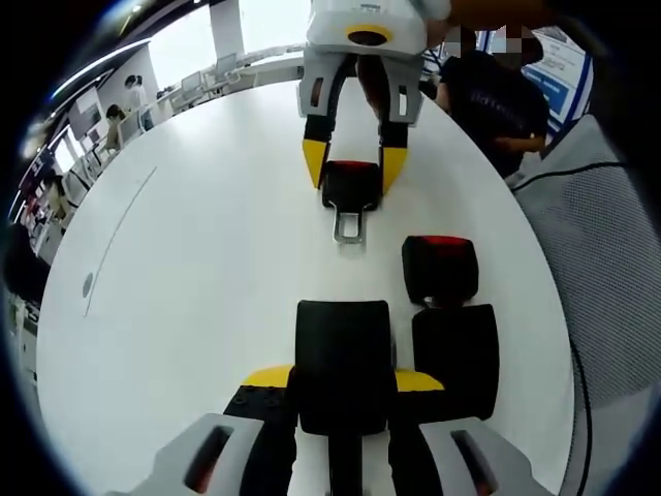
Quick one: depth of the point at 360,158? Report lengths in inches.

I'd estimate 9 inches.

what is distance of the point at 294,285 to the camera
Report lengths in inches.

The depth is 6 inches.

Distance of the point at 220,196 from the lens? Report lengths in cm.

Depth: 20 centimetres.

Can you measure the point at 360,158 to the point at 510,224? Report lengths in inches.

Estimated: 7 inches.

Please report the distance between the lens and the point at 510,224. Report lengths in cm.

Depth: 19 centimetres.

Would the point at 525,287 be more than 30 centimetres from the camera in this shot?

no

